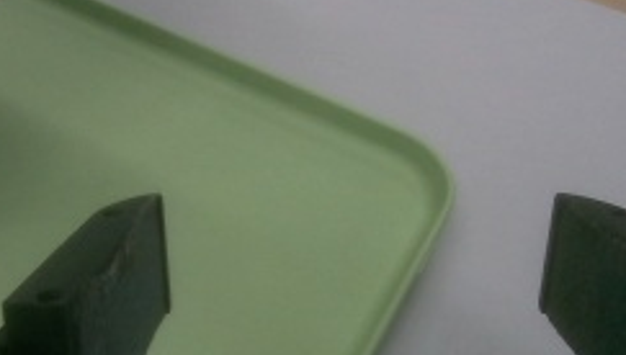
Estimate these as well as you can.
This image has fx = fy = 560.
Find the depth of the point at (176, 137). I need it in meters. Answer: approx. 0.246 m
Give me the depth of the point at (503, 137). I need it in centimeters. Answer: approx. 27.6 cm
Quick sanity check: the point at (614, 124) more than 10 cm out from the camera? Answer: yes
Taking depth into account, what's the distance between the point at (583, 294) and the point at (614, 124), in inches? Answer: approx. 9.4 in
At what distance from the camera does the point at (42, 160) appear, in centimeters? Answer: approx. 22.8 cm
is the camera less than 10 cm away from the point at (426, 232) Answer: no
